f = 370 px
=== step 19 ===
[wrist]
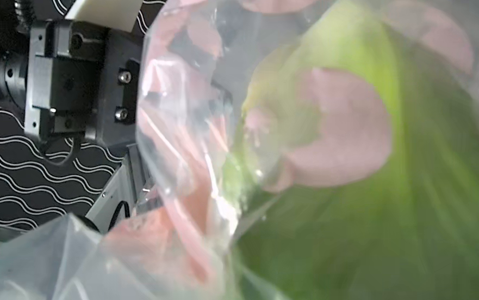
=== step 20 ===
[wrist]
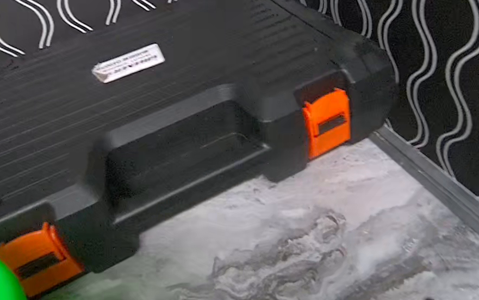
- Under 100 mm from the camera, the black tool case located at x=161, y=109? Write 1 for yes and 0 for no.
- 0
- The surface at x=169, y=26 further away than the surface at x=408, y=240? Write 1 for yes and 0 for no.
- 1
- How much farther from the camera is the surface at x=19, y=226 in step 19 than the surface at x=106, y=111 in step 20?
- 444 mm
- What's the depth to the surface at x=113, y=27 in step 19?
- approximately 233 mm
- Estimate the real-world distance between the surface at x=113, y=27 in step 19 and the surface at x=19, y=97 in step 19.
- approximately 79 mm
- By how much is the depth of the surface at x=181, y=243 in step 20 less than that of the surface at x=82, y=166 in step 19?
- 426 mm
